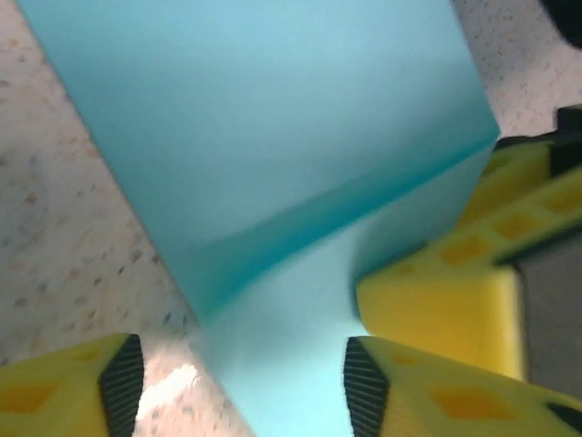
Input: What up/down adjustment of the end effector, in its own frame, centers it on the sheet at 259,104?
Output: 4.0 cm up
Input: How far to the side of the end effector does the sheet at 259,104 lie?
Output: 0.4 cm right
